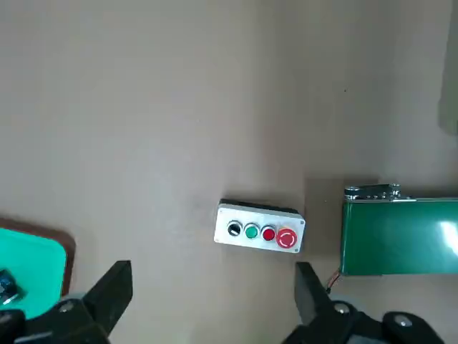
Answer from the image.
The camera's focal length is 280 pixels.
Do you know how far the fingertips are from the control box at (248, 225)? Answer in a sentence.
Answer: The distance from the fingertips to the control box is 14.9 inches.
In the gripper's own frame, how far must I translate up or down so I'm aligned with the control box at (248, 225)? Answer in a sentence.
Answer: The gripper's vertical error to the control box at (248, 225), expressed in its own frame, is 3.6 inches down.
